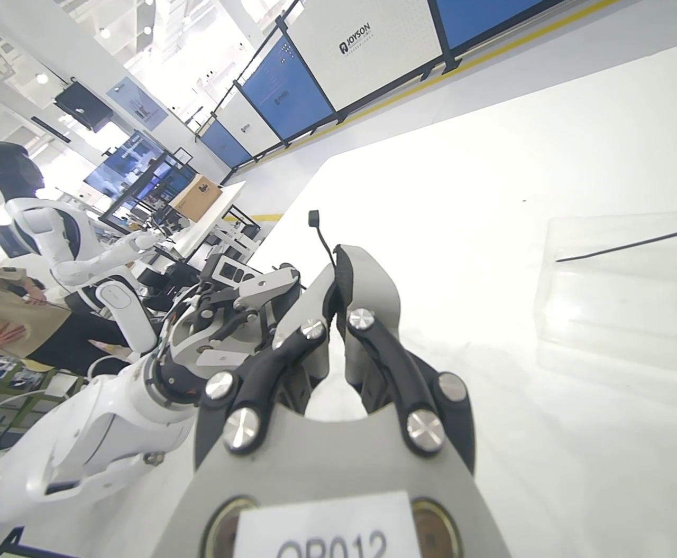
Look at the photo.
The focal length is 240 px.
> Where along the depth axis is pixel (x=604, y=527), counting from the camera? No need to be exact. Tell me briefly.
Maybe 13 cm.
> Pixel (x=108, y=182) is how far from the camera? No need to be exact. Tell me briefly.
It's about 340 cm away.
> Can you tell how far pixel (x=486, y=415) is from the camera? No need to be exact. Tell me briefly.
Looks like 19 cm.
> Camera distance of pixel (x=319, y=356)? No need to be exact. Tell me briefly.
Around 9 cm.
